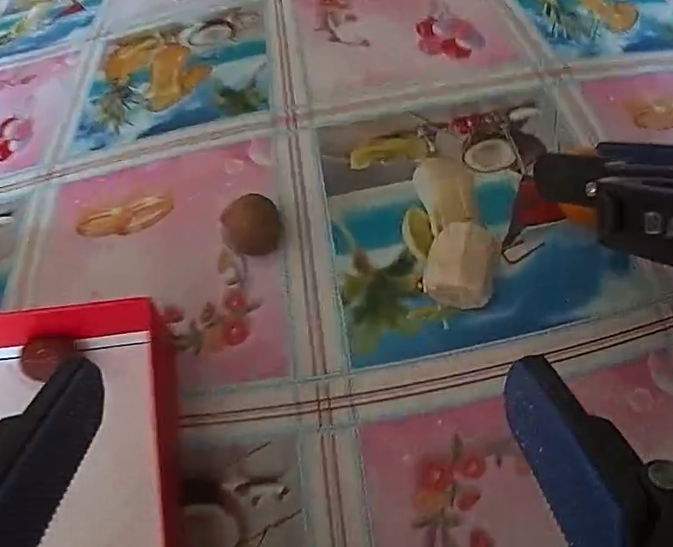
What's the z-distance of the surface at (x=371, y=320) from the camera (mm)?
About 203 millimeters.
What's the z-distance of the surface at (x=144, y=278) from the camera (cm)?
The camera is 22.7 centimeters from the surface at (x=144, y=278).
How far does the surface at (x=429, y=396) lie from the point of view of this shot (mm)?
Roughly 184 millimeters.
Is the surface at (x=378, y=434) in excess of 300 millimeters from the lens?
No.
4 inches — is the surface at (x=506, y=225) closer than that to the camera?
No.
